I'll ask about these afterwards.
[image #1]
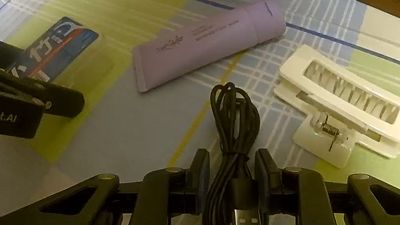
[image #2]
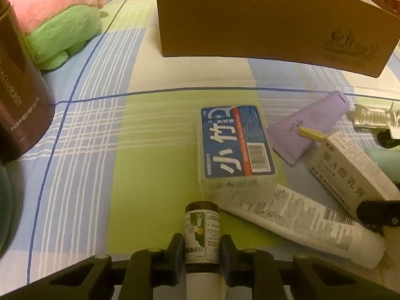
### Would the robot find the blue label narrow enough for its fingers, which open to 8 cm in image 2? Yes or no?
Yes

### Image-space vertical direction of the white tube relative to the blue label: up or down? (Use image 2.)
down

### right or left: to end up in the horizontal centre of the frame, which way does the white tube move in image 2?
left

